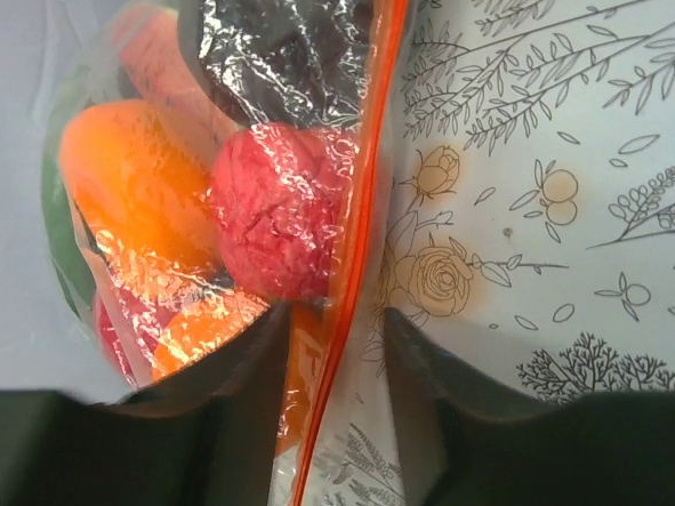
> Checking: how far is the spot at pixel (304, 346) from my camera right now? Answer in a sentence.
It's about 6.0 in away.
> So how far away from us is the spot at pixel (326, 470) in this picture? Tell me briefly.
8.3 in.
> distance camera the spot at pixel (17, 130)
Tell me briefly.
10.4 in, roughly.
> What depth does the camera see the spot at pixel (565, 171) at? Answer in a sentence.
I'd say 5.1 in.
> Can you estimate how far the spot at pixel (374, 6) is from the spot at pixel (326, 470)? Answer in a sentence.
The distance is about 7.6 in.
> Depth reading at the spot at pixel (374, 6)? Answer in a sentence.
It's 5.2 in away.
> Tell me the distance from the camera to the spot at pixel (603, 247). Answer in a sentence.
It's about 4.8 in away.
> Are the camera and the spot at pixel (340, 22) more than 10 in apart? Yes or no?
no
